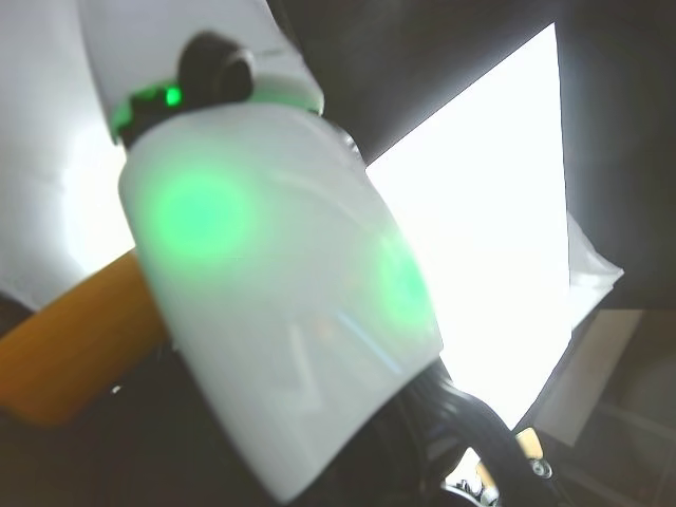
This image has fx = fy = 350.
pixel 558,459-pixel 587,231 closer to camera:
pixel 587,231
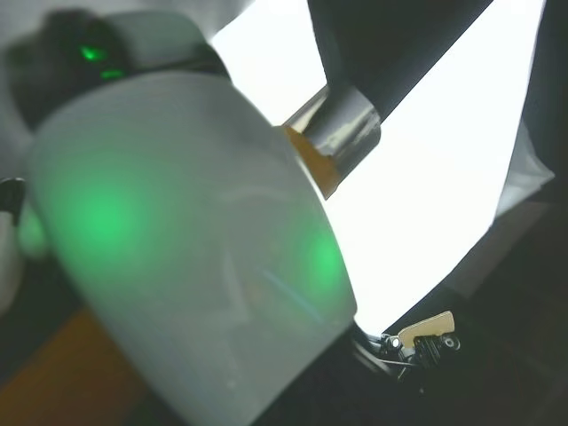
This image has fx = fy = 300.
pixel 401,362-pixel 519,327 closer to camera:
pixel 401,362
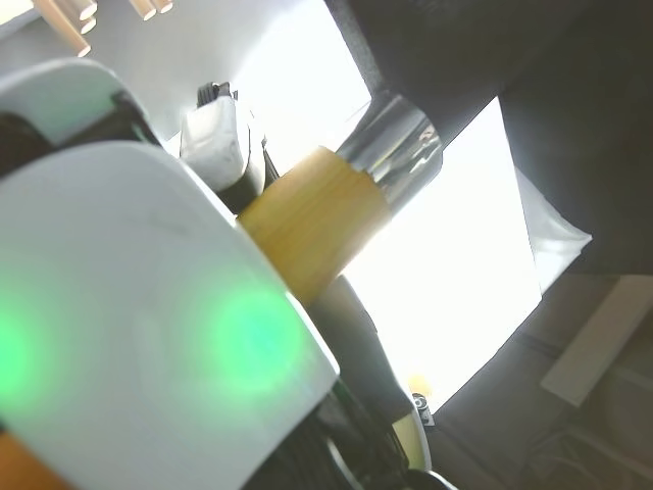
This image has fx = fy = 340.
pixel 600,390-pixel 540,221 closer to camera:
pixel 540,221
